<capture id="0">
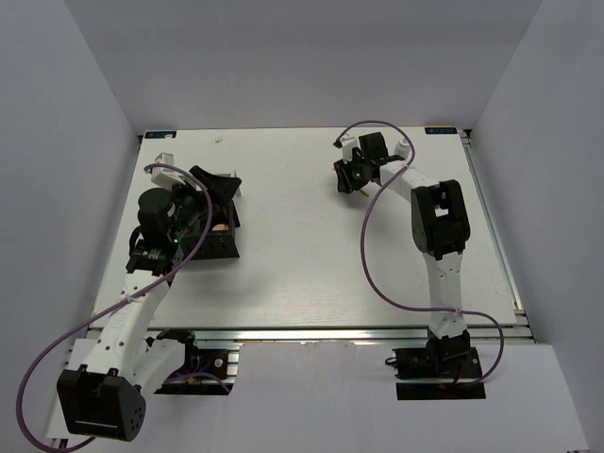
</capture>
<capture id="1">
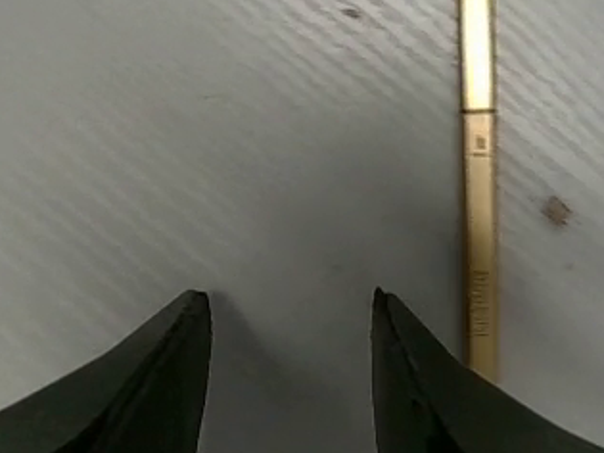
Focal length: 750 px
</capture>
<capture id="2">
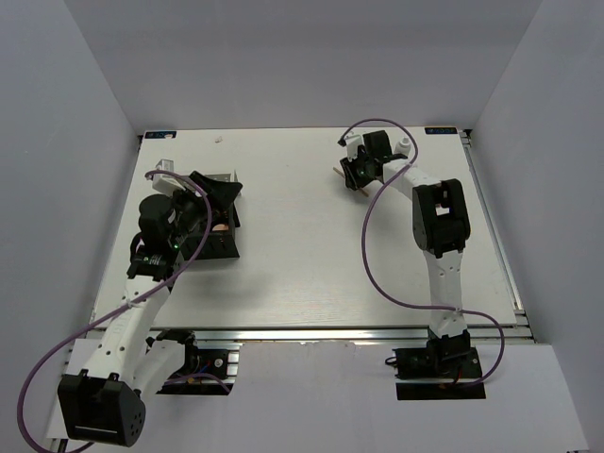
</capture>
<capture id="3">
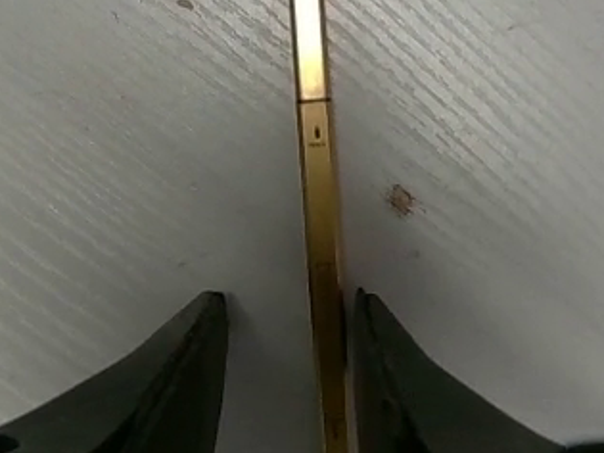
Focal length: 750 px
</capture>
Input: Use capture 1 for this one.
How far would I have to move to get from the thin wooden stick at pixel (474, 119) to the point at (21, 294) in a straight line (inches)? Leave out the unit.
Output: 3.9
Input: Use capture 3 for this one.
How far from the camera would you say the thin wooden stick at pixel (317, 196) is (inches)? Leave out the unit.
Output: 5.7
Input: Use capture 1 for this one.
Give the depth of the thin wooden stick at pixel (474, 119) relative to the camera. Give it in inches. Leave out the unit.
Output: 5.6
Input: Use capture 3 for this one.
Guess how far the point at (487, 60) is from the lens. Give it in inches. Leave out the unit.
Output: 5.5
